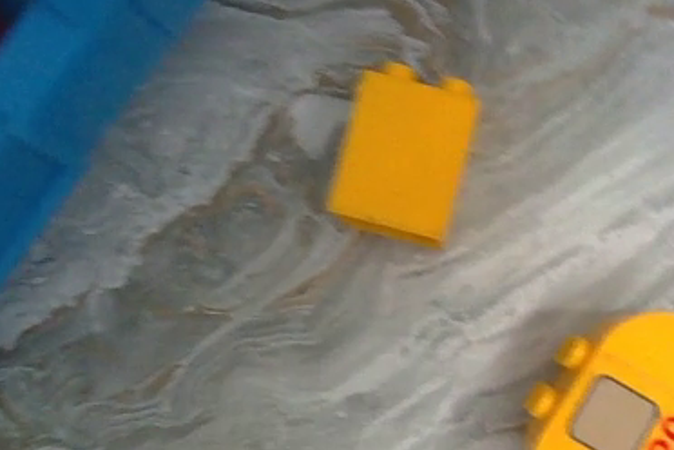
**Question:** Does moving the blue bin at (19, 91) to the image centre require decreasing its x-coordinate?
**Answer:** no

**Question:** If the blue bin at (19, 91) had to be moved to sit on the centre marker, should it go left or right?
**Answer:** right

